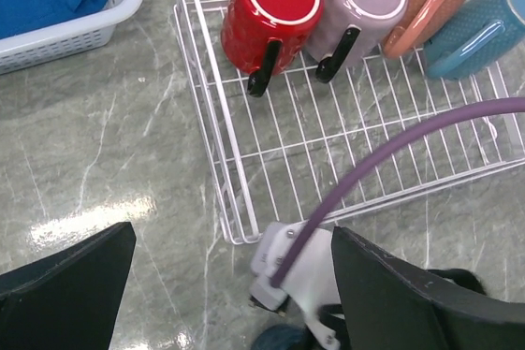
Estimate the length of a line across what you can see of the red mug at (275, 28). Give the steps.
Actual span ~ 7.9 cm
Opposite edges: (230, 0), (301, 45)
Span in the image = sqrt((301 - 230)**2 + (45 - 0)**2) = 84 px
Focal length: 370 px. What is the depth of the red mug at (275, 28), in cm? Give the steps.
Distance = focal length * actual span / span in the image = 370 * 7.9 / 84 = 34.8 cm
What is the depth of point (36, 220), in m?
0.374
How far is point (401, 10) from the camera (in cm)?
35.2
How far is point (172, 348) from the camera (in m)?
0.387
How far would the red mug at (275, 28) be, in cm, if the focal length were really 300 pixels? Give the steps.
Distance = focal length * actual span / span in the image = 300 * 7.9 / 84 = 28.2 cm
